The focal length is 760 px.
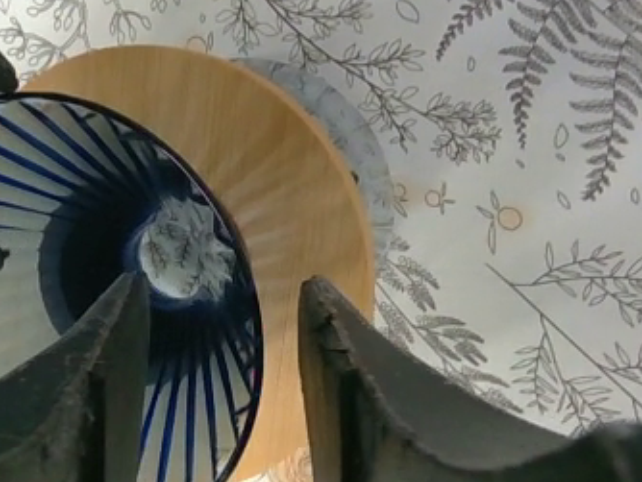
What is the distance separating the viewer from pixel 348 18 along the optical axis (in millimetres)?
278

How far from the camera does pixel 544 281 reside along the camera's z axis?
0.28 meters

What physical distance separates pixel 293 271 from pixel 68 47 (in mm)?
174

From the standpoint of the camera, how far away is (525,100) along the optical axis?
272 millimetres

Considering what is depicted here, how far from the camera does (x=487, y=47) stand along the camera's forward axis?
27.1 centimetres

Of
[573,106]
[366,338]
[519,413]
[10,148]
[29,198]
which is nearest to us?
[366,338]

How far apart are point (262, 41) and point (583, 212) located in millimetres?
132

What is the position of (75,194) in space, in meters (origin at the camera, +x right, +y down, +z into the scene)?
(-0.063, -0.012, 0.189)

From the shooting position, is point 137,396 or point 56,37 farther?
point 56,37

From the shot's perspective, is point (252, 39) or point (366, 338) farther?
point (252, 39)

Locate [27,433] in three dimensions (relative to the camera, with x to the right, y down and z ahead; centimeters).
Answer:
(-3.0, 1.9, 7.4)

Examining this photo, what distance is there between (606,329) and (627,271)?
22mm

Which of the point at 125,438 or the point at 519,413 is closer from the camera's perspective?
the point at 125,438

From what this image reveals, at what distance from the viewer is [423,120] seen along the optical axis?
0.28 meters

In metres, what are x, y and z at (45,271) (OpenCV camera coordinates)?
(-0.076, 0.008, 0.200)

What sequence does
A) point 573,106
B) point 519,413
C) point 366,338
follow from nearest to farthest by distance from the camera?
1. point 366,338
2. point 573,106
3. point 519,413

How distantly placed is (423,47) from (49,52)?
0.15 meters

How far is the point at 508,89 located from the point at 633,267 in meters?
0.08

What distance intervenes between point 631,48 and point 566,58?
2.1 cm

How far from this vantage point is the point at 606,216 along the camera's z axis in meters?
0.27

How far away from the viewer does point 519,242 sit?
28.1cm

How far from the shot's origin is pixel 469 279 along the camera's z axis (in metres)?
0.29

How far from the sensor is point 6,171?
6.58 inches
